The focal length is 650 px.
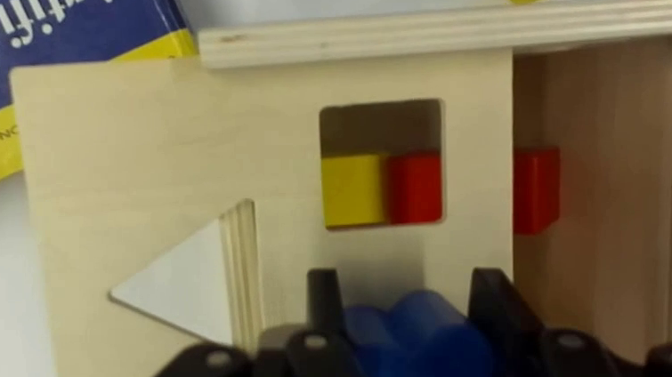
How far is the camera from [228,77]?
0.169 m

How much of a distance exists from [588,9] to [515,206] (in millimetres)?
98

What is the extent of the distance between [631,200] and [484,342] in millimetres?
97

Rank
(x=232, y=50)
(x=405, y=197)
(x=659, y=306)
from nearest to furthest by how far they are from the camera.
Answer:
(x=232, y=50) < (x=659, y=306) < (x=405, y=197)

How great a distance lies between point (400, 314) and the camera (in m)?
0.177

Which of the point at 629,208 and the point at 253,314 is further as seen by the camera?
the point at 629,208

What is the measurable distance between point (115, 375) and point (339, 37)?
0.111m

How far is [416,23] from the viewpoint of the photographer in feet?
0.542

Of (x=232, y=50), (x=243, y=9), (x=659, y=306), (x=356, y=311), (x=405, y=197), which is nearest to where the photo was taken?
(x=232, y=50)

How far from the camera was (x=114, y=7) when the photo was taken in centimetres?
24.7

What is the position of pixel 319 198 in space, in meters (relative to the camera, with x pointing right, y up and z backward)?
(-0.005, -0.003, -0.181)

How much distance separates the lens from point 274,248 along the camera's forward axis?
0.181 meters

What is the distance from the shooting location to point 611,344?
0.788ft

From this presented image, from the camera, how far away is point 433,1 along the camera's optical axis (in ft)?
1.035

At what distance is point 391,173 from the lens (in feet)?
0.896

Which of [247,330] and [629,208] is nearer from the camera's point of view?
[247,330]

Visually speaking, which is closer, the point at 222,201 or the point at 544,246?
the point at 222,201

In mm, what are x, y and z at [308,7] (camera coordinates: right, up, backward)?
(-13, 83, -308)

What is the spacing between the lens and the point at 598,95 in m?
0.239

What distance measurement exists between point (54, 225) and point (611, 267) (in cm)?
18.6

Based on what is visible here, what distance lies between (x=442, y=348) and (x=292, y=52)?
0.264ft

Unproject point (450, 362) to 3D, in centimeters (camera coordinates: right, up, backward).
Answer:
(2.7, -4.1, -15.5)

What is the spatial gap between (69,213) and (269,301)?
0.059m
